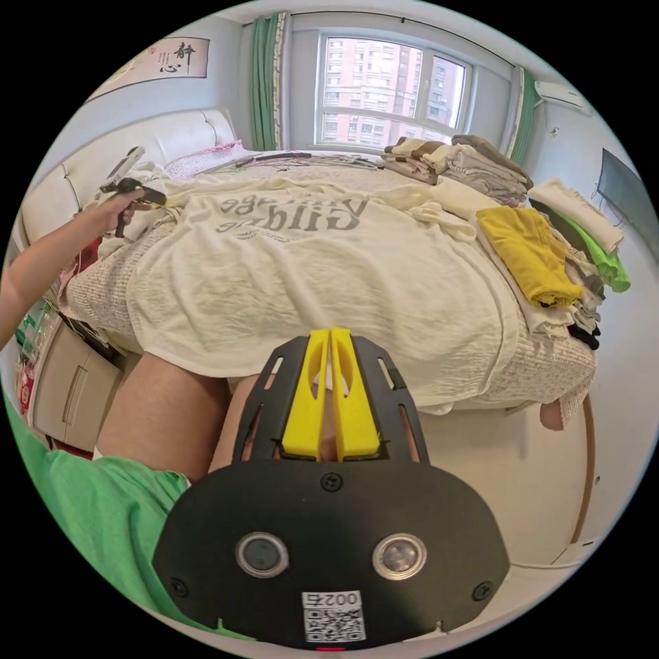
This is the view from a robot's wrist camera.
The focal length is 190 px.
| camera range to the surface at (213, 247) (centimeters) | 31.0 |
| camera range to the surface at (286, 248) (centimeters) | 29.6 |
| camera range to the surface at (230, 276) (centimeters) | 27.1 |
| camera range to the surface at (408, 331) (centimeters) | 25.6 |
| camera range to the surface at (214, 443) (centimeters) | 25.6 |
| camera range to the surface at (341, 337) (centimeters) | 11.0 |
